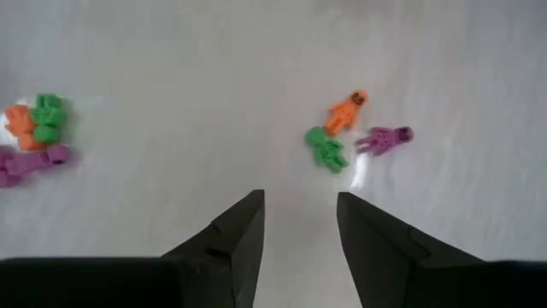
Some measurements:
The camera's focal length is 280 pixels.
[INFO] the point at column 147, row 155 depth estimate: 20cm
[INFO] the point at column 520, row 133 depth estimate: 20cm
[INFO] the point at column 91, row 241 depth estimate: 19cm
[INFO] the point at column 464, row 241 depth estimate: 19cm
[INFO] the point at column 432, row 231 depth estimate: 19cm
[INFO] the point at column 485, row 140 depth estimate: 20cm
